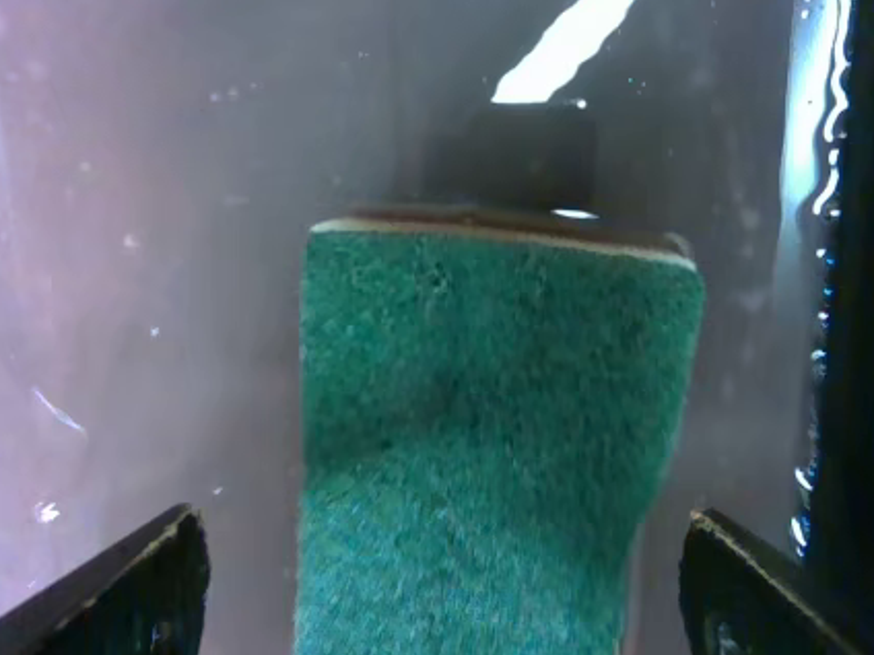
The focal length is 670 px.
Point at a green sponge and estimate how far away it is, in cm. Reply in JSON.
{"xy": [499, 338], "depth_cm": 9.1}
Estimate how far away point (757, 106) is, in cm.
11.0
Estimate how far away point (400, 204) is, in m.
0.117
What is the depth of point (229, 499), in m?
0.130
